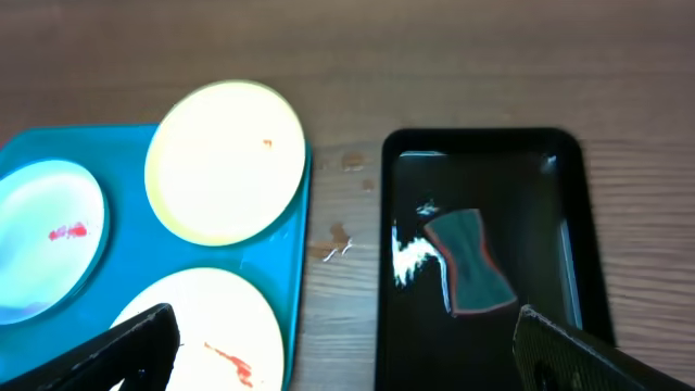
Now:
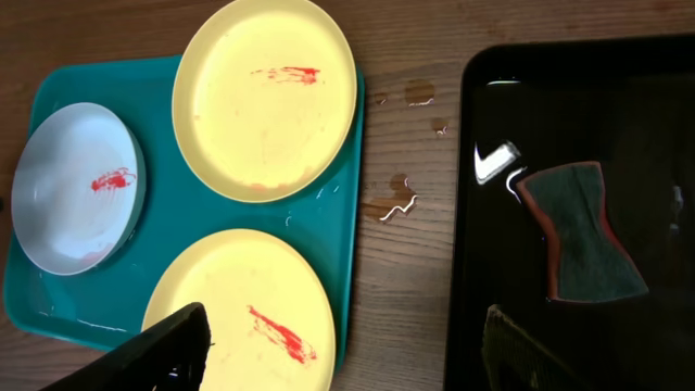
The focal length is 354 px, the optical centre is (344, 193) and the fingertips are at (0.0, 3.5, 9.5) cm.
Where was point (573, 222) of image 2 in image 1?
[462, 251]
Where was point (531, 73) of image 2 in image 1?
[430, 148]
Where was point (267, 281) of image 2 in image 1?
[223, 315]
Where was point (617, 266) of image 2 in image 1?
[494, 281]
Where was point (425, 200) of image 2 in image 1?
[357, 242]
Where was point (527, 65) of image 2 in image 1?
[427, 143]
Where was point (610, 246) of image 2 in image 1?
[488, 267]
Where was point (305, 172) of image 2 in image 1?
[260, 220]
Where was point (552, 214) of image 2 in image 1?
[448, 246]
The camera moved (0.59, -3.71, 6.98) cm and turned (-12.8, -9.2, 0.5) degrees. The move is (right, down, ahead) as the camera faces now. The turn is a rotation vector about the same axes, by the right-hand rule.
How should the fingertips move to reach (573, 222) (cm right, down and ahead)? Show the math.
Same point in image 1: (462, 251)
Lens distortion: small
With the camera's turn undone = (462, 251) rotated by (12.8, 9.2, -0.5) degrees = (528, 171)
Parallax in y = 171 - 222 = -51 px
Pixels from centre = 171 - 193 = -22 px
Depth = (focal length * move down - pixels from centre * move ahead) / parallax = (354 * (-3.71) - (-22) * 6.98) / (-51) = (-1313.34 - (-153.56)) / (-51) = -1159.78 / (-51) = 22.7 cm
Right of the camera ≈ 14.9 cm
Down from the camera ≈ 1.9 cm
Offset = (right, down, depth) - fingertips = (14.9, 1.9, 22.7) - (0.0, 3.5, 9.5) = (14.9, -1.6, 13.2) cm
Would the fingertips close on that exact spot? no
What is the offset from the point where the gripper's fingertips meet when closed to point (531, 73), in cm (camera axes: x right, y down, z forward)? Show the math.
Same point in image 1: (430, 148)
Lens distortion: small, but there's too little parallax to triangulate reliably
Depth by eye ≈ 26.3 cm
Right of the camera ≈ 14.1 cm
Down from the camera ≈ -9.1 cm
Offset = (right, down, depth) - fingertips = (14.1, -9.1, 26.3) - (0.0, 3.5, 9.5) = (14.1, -12.6, 16.8) cm
Would the fingertips close on that exact spot? no
